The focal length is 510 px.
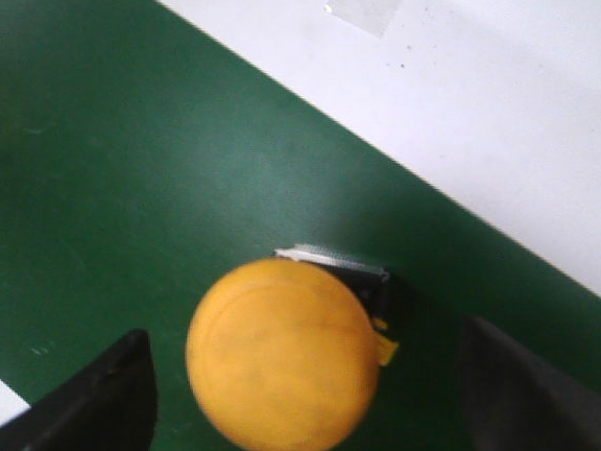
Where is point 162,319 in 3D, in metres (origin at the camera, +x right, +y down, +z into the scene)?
(-0.048, 0.033, 0.180)

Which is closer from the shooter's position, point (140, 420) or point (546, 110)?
point (140, 420)

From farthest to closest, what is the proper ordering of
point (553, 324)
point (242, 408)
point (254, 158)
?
point (254, 158), point (553, 324), point (242, 408)

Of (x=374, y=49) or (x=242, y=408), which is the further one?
(x=374, y=49)

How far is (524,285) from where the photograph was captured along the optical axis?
6.07 inches

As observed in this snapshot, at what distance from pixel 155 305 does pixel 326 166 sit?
7.7cm

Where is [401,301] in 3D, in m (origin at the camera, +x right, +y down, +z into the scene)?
(0.032, 0.024, 0.162)

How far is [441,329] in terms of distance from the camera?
0.159m

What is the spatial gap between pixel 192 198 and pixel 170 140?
0.022 m

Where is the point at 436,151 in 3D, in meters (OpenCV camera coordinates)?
(0.061, -0.033, 0.229)

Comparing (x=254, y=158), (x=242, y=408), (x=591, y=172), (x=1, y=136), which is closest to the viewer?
(x=242, y=408)

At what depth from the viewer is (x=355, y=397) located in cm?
10.3

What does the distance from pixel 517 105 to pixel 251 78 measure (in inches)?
4.74

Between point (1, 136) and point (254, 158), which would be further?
point (1, 136)

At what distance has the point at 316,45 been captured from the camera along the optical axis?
239 mm

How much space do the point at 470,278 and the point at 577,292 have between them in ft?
0.099

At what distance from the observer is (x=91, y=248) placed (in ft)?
0.611

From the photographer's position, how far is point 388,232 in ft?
0.534

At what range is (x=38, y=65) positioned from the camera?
0.191 m

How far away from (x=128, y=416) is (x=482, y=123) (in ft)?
0.615

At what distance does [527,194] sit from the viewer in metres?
0.222

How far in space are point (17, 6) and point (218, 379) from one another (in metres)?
0.169

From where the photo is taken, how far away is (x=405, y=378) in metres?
0.162
